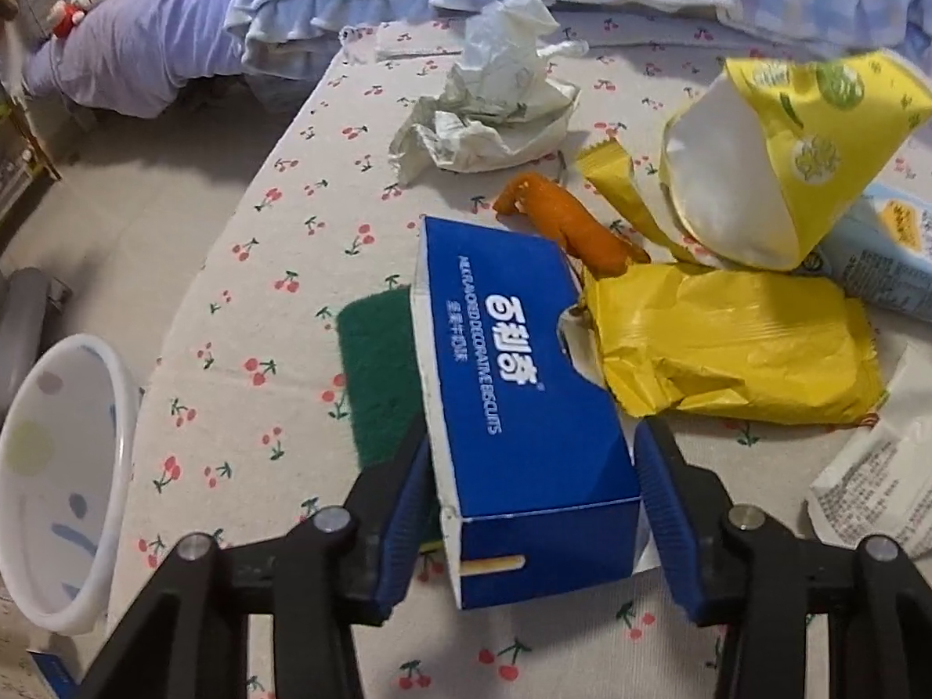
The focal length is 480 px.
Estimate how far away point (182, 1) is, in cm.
46.8
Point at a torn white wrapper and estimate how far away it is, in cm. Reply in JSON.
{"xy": [910, 473], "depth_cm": 14.0}
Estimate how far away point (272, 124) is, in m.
0.822
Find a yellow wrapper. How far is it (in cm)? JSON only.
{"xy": [730, 347], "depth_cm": 15.8}
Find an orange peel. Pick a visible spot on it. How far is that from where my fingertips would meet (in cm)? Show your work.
Where the fingertips would meet: at (537, 433), depth ~ 13.1 cm
Orange peel: at (573, 222), depth ~ 18.7 cm
Forward = object depth - fingertip depth = 18.7 - 13.1 = 5.6 cm
Right of the fingertips ~ 1.4 cm
Down from the fingertips ~ -6.8 cm
Total distance = sqrt(forward**2 + right**2 + down**2) = sqrt(5.6**2 + 1.4**2 + (-6.8)**2) = 8.9 cm
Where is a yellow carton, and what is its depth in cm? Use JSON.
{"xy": [792, 160], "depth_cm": 12.4}
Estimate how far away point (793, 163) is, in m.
0.125
